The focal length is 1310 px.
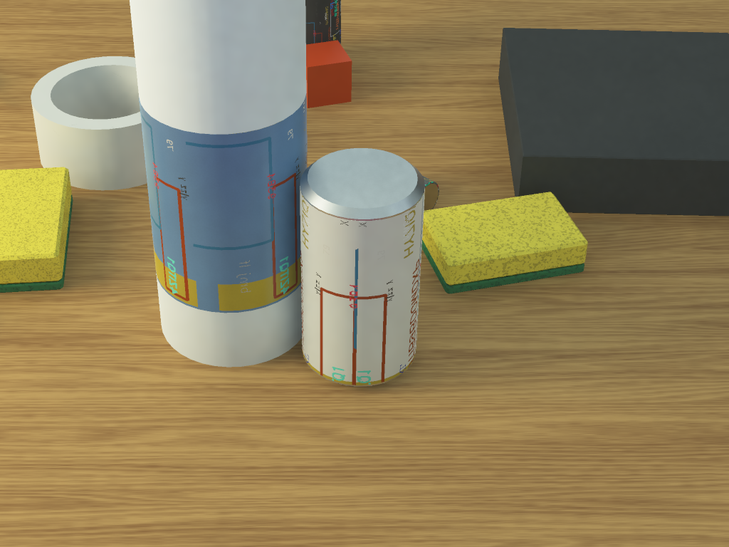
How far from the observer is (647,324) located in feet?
2.585

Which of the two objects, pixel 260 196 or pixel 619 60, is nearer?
pixel 260 196

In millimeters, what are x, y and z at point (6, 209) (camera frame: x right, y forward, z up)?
(-225, 825, 41)

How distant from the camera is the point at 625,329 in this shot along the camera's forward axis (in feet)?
2.571

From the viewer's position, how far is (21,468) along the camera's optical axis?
26.92 inches

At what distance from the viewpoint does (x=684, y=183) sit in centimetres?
86.4

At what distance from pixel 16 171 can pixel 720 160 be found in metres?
0.460

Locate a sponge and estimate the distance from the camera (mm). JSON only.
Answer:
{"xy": [502, 242], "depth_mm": 811}

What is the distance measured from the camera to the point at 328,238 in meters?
0.677

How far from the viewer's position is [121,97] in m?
0.950

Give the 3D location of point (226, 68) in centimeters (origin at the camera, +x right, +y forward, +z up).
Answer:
(-6.7, 63.4, 9.9)

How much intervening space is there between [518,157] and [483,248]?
0.327ft

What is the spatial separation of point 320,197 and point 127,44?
17.68 inches

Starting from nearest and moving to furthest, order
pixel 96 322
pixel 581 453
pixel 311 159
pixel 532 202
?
pixel 581 453
pixel 96 322
pixel 532 202
pixel 311 159

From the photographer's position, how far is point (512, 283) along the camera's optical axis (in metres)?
0.816

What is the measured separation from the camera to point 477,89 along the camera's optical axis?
1.013 m

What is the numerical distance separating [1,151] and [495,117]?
1.183 ft

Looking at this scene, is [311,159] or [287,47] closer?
[287,47]

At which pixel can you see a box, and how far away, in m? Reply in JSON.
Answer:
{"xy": [619, 119], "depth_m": 0.892}
